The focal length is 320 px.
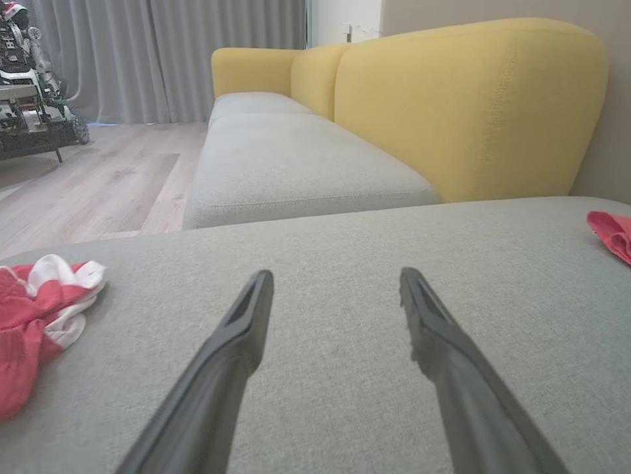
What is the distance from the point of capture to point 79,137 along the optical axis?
2.413 metres

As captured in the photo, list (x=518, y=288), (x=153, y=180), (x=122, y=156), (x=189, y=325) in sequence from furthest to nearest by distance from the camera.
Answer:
(x=122, y=156) → (x=153, y=180) → (x=518, y=288) → (x=189, y=325)

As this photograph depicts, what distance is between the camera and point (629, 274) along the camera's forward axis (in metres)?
0.323

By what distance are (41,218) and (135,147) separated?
1.185 meters

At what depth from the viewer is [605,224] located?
364 millimetres

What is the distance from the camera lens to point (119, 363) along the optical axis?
23.9 centimetres

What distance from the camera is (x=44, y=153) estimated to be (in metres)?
2.218

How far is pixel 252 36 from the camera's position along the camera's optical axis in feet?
10.336

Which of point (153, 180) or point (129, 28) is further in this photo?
point (129, 28)

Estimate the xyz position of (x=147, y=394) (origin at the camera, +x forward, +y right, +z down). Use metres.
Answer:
(0.217, -0.111, 0.104)

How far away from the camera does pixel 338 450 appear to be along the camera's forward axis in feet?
0.612

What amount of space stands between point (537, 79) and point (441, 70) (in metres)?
0.223

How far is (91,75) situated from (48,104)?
1.054 meters

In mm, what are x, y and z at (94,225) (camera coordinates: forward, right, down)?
(1284, -866, -45)

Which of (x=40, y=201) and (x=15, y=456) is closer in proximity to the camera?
(x=15, y=456)

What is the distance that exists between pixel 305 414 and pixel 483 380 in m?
0.169

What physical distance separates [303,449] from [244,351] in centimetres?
14.7

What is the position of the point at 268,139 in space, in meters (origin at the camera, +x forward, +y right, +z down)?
(0.945, -0.138, -0.285)

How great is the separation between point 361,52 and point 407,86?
468 millimetres

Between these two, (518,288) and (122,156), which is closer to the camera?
(518,288)

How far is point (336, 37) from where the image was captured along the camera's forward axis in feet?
7.634

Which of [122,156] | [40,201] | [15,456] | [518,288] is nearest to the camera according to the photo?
[15,456]

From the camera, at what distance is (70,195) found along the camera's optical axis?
5.078 ft
